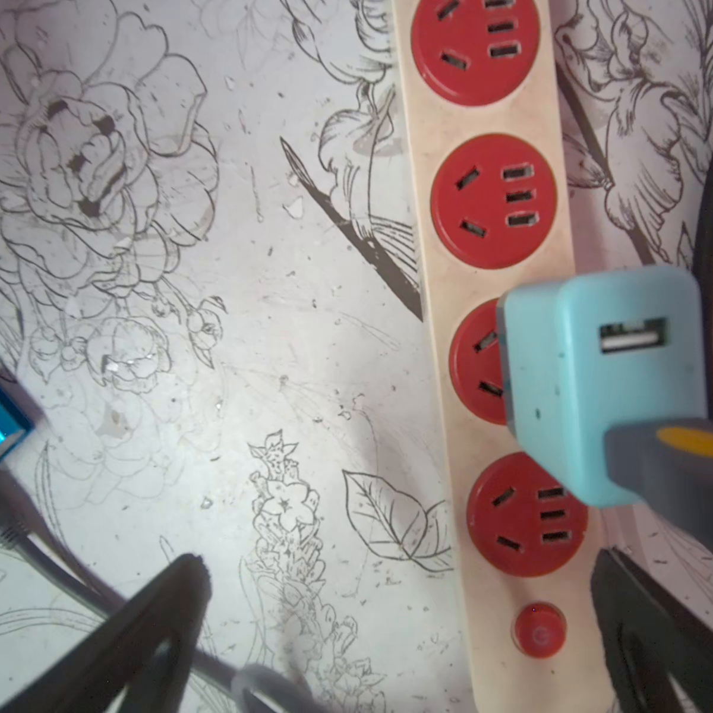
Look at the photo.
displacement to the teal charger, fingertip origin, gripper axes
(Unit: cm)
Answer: Right: 3.5 cm, up: 5.9 cm and forward: 0.1 cm
